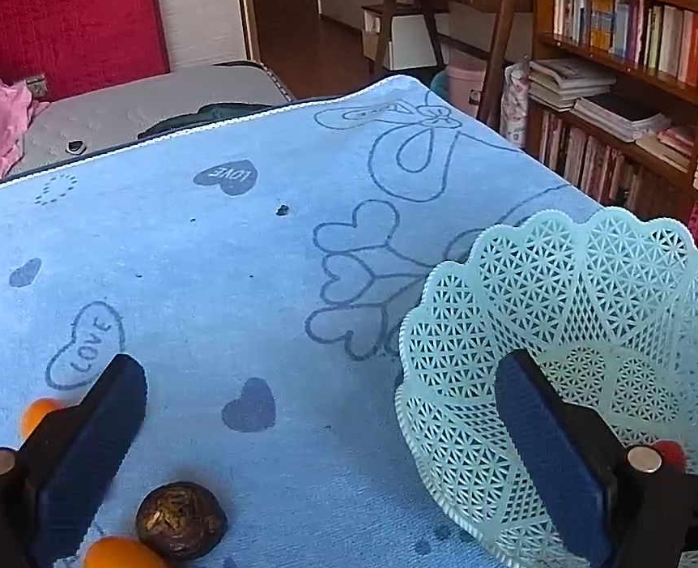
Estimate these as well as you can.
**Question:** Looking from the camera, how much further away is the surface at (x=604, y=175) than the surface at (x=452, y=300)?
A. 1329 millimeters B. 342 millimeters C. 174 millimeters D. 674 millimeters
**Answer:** A

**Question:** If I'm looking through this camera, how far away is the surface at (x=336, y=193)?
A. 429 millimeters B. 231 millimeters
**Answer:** A

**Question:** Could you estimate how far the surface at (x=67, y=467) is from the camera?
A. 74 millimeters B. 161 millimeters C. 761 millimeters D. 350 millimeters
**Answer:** A

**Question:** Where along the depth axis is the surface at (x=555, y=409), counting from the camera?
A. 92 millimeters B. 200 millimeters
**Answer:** A

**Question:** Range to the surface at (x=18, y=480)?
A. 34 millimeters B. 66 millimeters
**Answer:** B

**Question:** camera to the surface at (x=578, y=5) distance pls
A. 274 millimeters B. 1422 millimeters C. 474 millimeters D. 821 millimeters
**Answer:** B

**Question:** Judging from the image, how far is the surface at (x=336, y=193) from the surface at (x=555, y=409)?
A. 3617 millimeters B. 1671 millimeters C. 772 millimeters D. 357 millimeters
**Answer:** D

